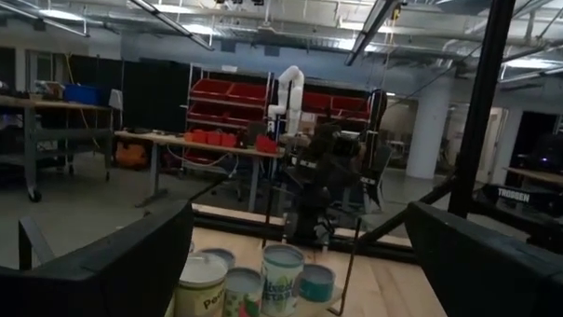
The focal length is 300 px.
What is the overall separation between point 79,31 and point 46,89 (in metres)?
2.20

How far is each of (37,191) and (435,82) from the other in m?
5.80

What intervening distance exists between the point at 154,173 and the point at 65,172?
1615 mm

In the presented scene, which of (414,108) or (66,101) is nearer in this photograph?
(66,101)

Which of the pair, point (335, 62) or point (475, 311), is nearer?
point (475, 311)

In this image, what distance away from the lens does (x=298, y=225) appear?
2.655 ft

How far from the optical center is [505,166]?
5.27 meters

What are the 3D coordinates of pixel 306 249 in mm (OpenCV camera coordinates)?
(66, 238, 787)

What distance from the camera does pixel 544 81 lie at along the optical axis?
5.04 m

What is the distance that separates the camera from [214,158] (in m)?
3.83

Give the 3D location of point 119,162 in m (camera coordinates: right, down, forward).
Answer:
(-2.457, 0.064, 4.521)

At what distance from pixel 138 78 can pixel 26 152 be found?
1852 millimetres

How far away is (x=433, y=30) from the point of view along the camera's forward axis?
175.20 inches

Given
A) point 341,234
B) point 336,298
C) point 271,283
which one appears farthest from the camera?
point 341,234

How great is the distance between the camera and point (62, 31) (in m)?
4.97

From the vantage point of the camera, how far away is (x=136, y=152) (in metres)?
4.48

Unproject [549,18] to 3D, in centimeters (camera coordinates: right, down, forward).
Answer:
(382.1, -199.7, 435.3)

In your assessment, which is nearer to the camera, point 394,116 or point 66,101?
point 66,101

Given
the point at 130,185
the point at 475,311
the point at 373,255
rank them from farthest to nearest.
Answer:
1. the point at 130,185
2. the point at 373,255
3. the point at 475,311

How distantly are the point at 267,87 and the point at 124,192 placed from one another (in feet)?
7.98

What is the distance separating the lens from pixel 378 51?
513.9 cm

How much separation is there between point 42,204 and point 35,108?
1.06 m

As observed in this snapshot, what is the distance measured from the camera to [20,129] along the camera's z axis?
3338 mm
